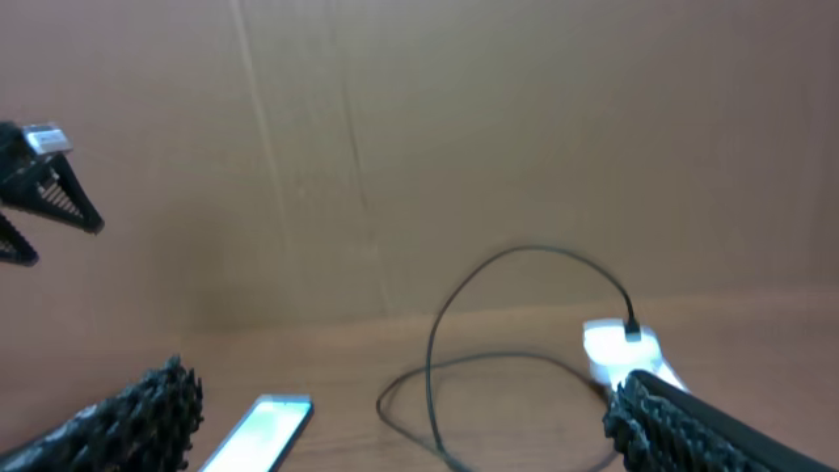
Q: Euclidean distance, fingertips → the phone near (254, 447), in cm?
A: Distance is 43 centimetres.
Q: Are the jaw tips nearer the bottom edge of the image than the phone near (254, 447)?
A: No.
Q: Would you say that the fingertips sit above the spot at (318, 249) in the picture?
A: No.
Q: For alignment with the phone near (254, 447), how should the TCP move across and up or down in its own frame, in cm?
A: Go 17 centimetres left and 31 centimetres down.
